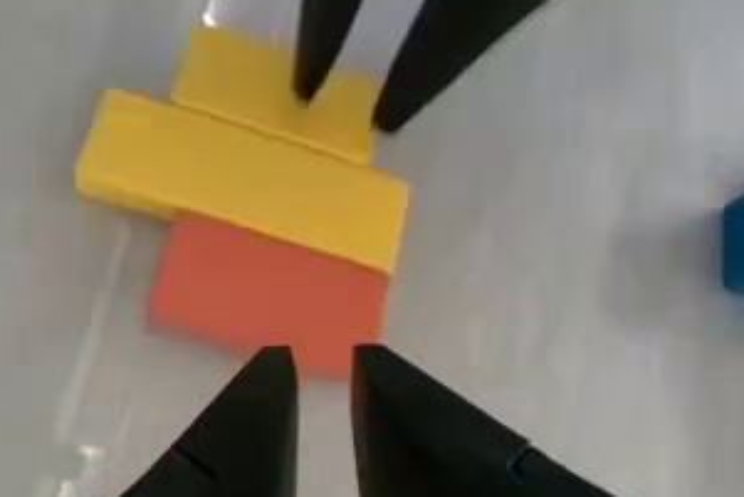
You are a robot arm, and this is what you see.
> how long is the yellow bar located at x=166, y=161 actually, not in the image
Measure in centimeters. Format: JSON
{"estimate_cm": 8.6}
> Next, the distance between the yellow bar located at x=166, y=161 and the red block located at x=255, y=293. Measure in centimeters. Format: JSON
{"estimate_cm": 4.2}
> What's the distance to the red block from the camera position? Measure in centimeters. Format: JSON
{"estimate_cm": 20.5}
